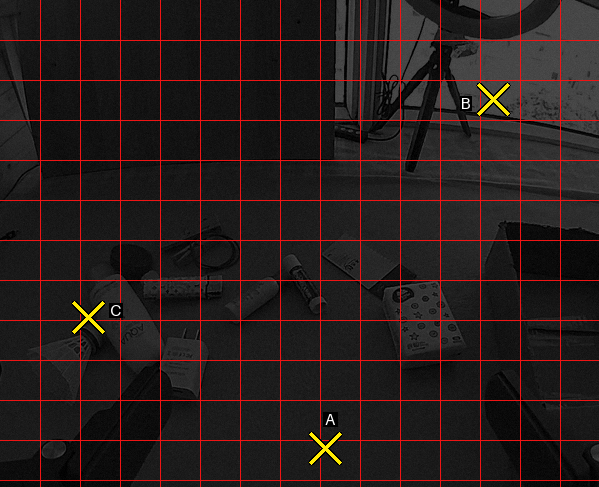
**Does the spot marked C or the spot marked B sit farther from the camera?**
spot marked B

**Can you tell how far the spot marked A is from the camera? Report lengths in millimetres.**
247

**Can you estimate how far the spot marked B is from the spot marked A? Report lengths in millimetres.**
671

